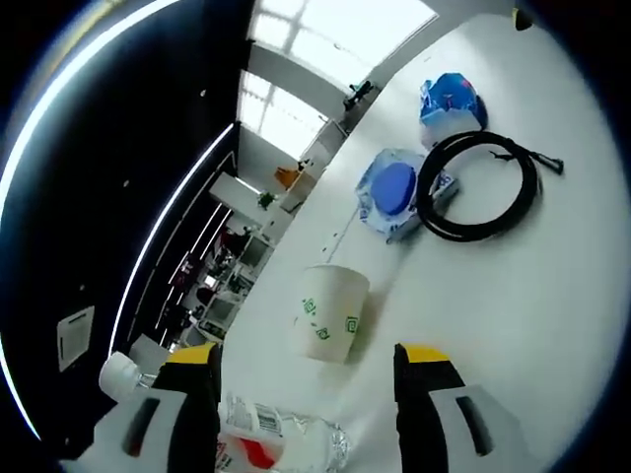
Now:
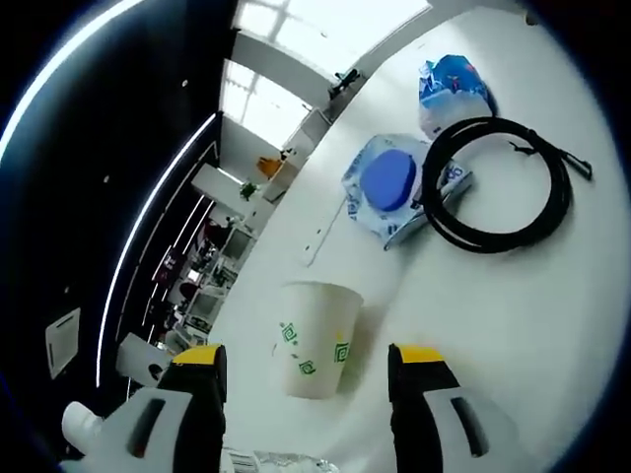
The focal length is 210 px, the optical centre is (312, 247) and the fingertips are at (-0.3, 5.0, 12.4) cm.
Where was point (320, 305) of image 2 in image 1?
[334, 284]
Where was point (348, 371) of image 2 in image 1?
[356, 346]
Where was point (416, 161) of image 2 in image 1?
[416, 172]
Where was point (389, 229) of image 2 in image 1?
[392, 227]
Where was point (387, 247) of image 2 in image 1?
[389, 241]
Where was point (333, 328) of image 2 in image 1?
[345, 303]
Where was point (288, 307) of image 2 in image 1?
[308, 286]
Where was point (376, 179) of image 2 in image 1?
[383, 188]
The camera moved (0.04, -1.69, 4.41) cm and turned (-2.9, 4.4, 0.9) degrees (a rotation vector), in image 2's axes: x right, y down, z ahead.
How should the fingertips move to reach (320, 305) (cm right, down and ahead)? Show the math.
Same point in image 1: (334, 284)
Lens distortion: small
With the camera's turn undone = (334, 284) rotated by (2.9, -4.4, -0.9) degrees = (318, 273)
Shift in y = 273 − 305 = -32 px
Pixels from centre = 273 − 247 = 26 px
Depth = (focal length × move down − pixels from centre × move ahead) / shift = (210 × (-1.69) − 26 × 4.41) / (-32) = (-354.9 − 114.66) / (-32) = -469.56 / (-32) = 14.7 cm
Right of the camera = (x − centre x) × depth / focal length = (320 − 312) × 14.7 / 210 = 0.6 cm
Down from the camera = (y − centre y) × depth / focal length = (305 − 247) × 14.7 / 210 = 4.1 cm
From the fingertips = (right, down, depth) − fingertips = (0.6, 4.1, 14.7) − (-0.3, 5.0, 12.4) = (0.9, -0.9, 2.3) cm
Between the fingers? no
